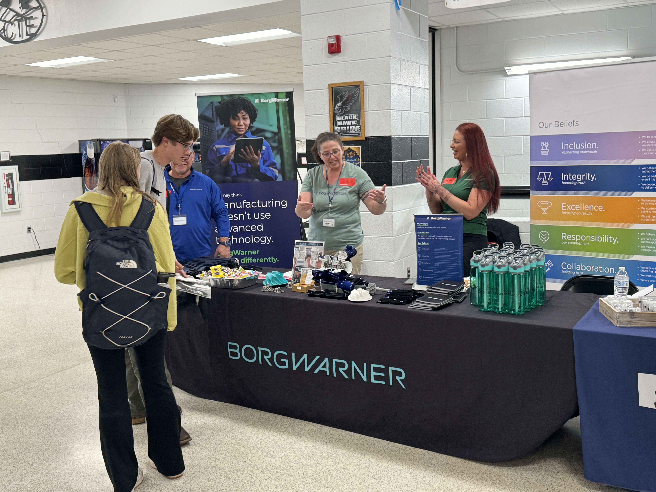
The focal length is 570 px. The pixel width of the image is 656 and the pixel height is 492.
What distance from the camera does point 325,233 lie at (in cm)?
334

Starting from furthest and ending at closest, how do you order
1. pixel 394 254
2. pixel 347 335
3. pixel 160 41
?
1. pixel 160 41
2. pixel 394 254
3. pixel 347 335

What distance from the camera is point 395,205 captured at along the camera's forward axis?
4.05m

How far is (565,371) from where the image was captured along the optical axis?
2135 millimetres

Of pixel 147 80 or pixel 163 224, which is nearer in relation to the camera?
pixel 163 224

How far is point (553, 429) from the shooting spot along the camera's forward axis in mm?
2205

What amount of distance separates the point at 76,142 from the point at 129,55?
290 centimetres

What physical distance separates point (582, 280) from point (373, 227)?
1.53m

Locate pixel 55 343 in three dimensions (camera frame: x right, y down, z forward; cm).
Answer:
(-217, 78, 450)

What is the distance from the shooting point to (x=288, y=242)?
14.4 ft

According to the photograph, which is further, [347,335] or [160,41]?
[160,41]

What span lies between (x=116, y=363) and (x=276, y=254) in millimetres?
2329

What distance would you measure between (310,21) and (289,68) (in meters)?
4.97

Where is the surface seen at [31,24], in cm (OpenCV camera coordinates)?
(-306, -229, 586)

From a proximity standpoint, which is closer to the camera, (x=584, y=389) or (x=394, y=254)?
(x=584, y=389)

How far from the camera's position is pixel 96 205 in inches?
82.2

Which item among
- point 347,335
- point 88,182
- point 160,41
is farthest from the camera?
point 88,182

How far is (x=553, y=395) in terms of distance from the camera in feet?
7.13

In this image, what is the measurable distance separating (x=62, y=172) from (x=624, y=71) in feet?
28.1

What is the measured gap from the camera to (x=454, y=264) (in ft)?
8.60

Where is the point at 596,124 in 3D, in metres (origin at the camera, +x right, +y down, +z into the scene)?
(1.43, -0.65, 3.02)

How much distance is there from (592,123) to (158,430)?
2.64 meters

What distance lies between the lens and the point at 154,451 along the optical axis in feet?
7.76
